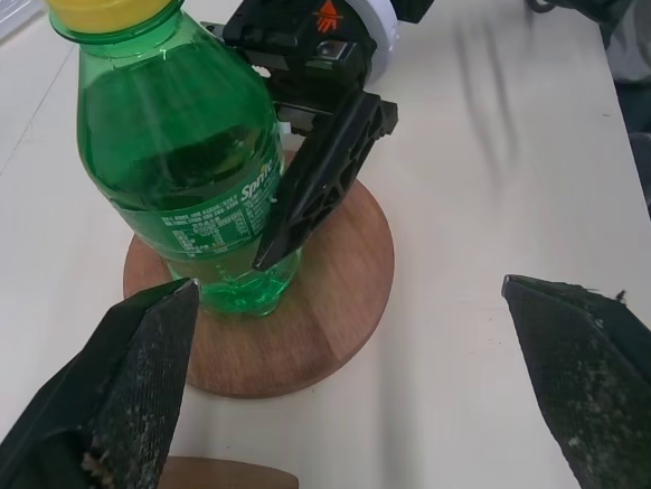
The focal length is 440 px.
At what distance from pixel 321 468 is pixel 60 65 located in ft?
1.090

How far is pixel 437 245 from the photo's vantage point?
22.5cm

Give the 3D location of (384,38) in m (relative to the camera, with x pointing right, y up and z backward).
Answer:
(0.021, 0.072, -0.156)

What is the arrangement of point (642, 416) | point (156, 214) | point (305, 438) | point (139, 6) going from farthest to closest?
point (305, 438) → point (156, 214) → point (139, 6) → point (642, 416)

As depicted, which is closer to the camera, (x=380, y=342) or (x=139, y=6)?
(x=139, y=6)

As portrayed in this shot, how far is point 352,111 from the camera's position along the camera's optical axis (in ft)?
0.495

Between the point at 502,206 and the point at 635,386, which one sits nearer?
the point at 635,386

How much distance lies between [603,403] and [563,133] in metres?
0.236

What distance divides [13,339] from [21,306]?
1.8cm

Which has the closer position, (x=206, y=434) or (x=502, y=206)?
(x=206, y=434)

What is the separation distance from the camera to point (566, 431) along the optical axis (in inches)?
3.11

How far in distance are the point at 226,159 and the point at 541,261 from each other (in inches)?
6.70

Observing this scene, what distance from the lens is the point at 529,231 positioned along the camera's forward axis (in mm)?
229

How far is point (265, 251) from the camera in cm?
14.9

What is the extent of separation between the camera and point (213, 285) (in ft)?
0.577

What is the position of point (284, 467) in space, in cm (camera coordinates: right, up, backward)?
(-1.7, -9.4, -18.3)

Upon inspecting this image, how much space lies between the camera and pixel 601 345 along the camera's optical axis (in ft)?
0.224

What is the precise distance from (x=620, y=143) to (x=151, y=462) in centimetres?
29.2

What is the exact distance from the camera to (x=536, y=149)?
0.844 feet

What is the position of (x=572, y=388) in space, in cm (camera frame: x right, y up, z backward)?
(4.3, -2.5, -7.7)

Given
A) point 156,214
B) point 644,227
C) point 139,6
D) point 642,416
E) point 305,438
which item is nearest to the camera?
point 642,416

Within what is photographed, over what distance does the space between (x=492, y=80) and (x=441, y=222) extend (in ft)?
0.385

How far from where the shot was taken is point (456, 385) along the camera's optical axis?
7.67 inches
